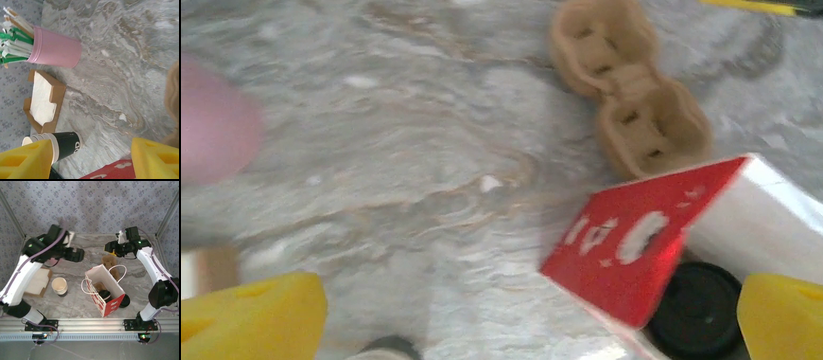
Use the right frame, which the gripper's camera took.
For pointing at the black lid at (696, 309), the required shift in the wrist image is down.
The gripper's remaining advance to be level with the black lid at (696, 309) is 183 mm.
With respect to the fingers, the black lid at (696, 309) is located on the right.
